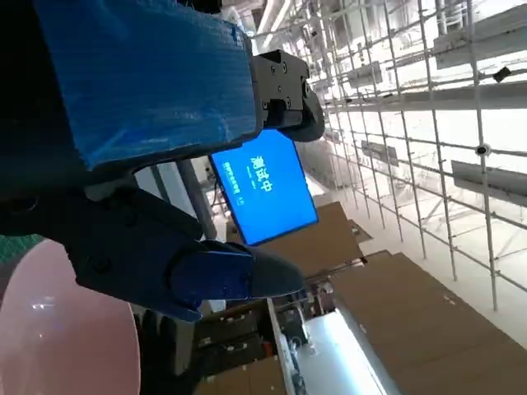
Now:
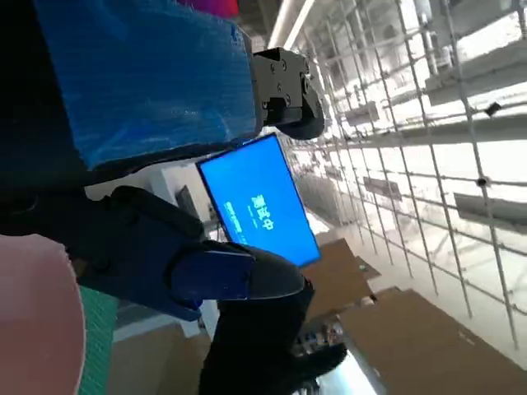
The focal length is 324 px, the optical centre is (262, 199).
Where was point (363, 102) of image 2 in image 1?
[367, 62]
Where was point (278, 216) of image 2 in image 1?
[278, 179]
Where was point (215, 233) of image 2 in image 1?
[212, 193]
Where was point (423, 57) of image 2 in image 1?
[434, 14]
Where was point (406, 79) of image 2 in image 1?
[413, 39]
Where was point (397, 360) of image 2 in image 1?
[383, 318]
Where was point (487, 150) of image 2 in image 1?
[491, 117]
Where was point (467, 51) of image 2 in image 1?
[481, 10]
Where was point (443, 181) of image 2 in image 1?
[442, 148]
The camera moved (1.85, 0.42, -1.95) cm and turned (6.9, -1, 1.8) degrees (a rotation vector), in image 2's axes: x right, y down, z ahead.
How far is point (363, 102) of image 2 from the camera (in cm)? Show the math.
Match in image 1: (367, 62)
Lens distortion: small
Corrected for the turn = (367, 62) rotated by (-6.9, 1, -1.8) degrees = (365, 102)
Disparity in x = 365 - 363 = 2 px, too small to triangulate
Depth by eye ≈ 440.3 cm
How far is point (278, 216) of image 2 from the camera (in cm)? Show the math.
Match in image 1: (278, 179)
Lens distortion: small
Corrected for the turn = (278, 179) rotated by (-6.9, 1, -1.8) degrees = (284, 217)
Disparity in x = 284 - 278 = 6 px, too small to triangulate
Depth by eye ≈ 136.0 cm
